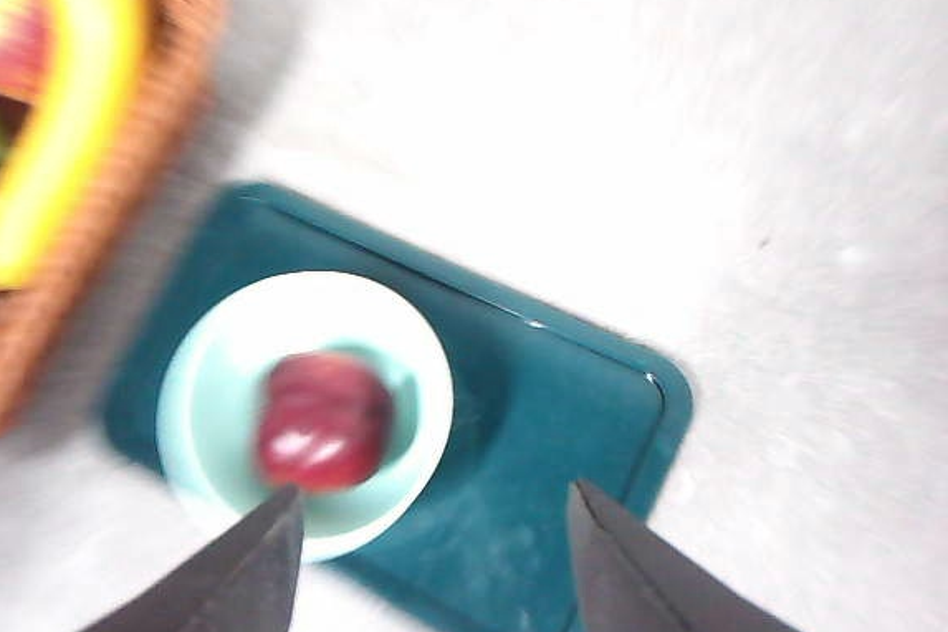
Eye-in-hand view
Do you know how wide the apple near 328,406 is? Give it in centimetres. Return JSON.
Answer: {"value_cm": 5.5}
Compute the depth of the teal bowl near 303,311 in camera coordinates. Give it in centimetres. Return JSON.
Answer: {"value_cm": 34.3}
